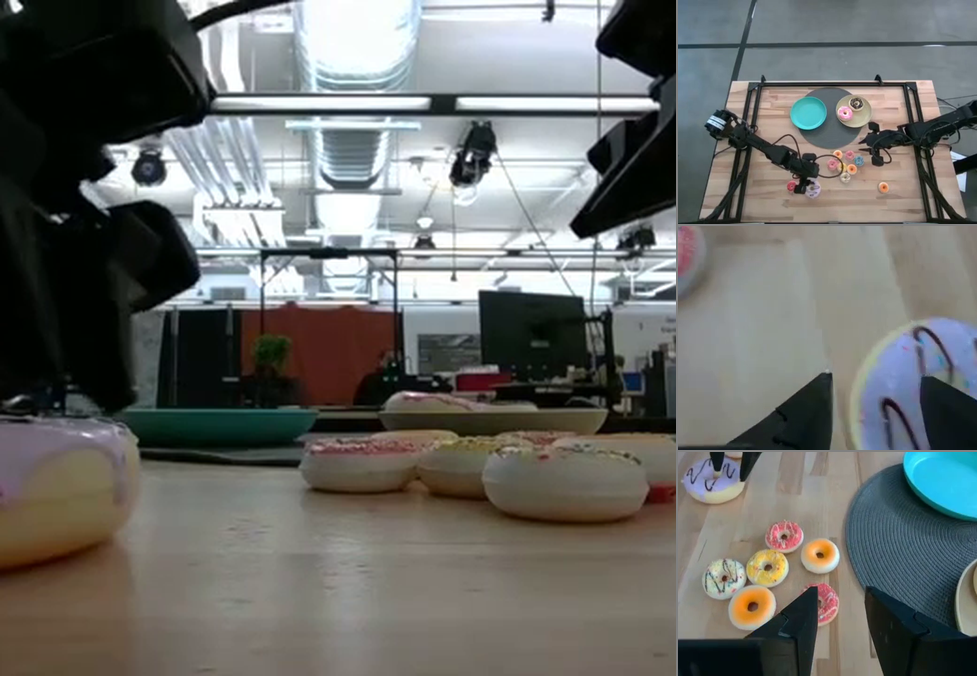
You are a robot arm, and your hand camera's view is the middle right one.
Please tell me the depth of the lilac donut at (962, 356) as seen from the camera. about 12.8 centimetres
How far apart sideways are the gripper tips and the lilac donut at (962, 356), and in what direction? right: 3.6 centimetres
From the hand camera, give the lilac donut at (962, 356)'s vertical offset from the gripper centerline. up: 0.3 centimetres
